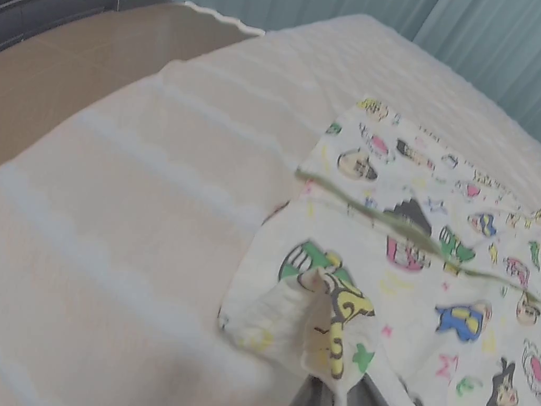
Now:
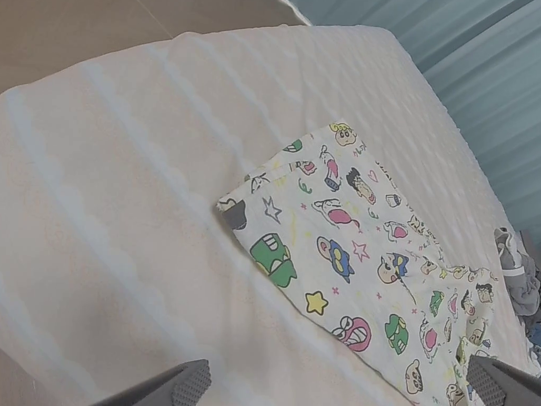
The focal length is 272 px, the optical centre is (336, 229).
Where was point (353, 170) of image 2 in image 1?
[399, 141]
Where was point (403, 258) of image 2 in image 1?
[488, 217]
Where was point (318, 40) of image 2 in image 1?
[306, 36]
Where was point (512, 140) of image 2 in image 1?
[525, 74]
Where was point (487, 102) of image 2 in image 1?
[485, 47]
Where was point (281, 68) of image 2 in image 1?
[284, 65]
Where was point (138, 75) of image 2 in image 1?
[136, 107]
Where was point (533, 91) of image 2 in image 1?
[525, 19]
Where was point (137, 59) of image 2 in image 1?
[130, 93]
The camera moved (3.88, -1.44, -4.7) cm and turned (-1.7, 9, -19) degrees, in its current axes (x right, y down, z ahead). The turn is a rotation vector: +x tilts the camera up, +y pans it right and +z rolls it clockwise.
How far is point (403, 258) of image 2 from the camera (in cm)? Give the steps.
Same point in image 1: (488, 217)
Lens distortion: too large to triangulate
Depth ≈ 38.6 cm
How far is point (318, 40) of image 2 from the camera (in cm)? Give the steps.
Same point in image 1: (306, 36)
Lens distortion: too large to triangulate
Depth ≈ 51.3 cm
